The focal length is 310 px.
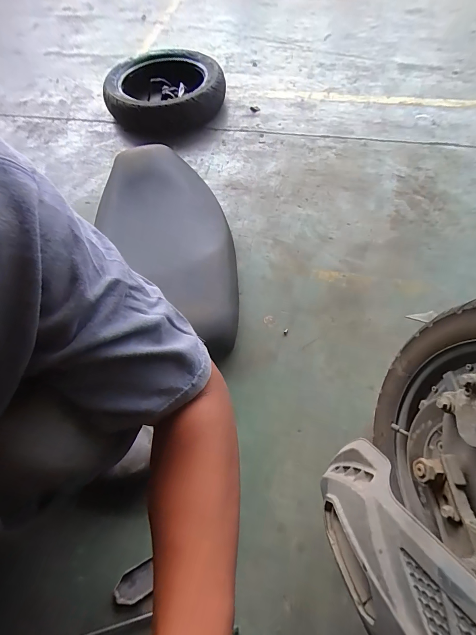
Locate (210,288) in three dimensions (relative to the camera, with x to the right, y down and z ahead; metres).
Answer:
(-0.066, -0.067, 0.723)

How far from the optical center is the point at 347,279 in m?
0.768

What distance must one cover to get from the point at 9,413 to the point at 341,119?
49.13 inches

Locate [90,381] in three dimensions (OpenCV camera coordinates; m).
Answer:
(-0.104, 0.045, 0.217)

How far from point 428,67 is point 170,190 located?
118.1 cm

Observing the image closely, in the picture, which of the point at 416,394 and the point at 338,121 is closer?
the point at 416,394

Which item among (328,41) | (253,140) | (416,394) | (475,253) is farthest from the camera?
(328,41)

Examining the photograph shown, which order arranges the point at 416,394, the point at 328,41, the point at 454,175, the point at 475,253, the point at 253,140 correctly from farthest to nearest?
the point at 328,41 → the point at 253,140 → the point at 454,175 → the point at 475,253 → the point at 416,394

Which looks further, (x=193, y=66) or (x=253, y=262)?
(x=193, y=66)

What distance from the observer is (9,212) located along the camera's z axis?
0.536 ft

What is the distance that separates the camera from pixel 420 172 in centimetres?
93.3

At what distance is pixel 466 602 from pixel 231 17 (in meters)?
2.167

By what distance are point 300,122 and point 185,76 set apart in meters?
0.467

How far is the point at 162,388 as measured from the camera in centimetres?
24.4

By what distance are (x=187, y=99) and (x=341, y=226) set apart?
0.680 m

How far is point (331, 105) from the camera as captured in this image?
1.122 m

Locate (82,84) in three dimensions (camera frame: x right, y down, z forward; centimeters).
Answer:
(-64.7, -96.6, 128.3)

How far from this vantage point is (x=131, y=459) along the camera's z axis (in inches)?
21.53

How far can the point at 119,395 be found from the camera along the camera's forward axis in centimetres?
22.7

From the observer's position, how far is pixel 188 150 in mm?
1041

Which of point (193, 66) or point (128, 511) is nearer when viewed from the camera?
point (128, 511)

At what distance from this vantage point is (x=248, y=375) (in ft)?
2.203

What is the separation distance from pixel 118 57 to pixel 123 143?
0.622 m
